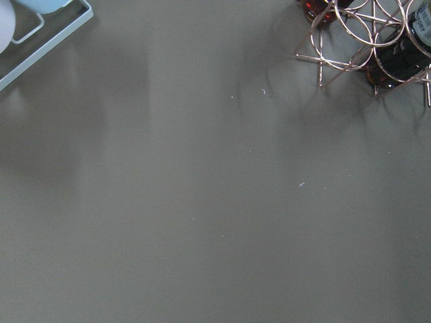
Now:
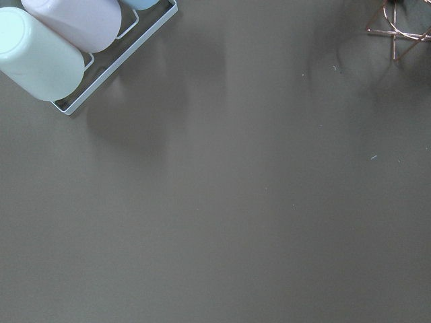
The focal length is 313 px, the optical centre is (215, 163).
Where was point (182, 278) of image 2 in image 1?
out of view
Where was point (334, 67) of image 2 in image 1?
[263, 91]
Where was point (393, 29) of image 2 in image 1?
[319, 57]
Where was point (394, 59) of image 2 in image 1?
[321, 86]
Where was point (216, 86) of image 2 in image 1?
[138, 105]
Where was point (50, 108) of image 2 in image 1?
out of view
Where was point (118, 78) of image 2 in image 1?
[17, 89]
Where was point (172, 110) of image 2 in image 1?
[84, 131]
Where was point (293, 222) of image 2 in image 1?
[221, 256]
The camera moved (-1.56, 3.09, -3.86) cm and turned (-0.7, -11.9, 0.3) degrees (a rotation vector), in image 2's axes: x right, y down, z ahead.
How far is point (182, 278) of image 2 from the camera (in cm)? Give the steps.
Same point in image 1: out of view, so can't triangulate
Estimated depth ≈ 40.2 cm
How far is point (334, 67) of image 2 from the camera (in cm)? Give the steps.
Same point in image 1: (263, 91)
Lens distortion: small
Corrected for the turn = (263, 91) rotated by (0.7, 11.9, -0.3) degrees = (333, 82)
Parallax in y = 82 − 67 = 15 px
Pixels from centre = 82 − 163 = -81 px
Depth = (focal length × move down − pixels from centre × move ahead) / parallax = (313 × 3.09 − (-81) × (-3.86)) / 15 = (967.17 − 312.66) / 15 = 654.51 / 15 = 43.6 cm
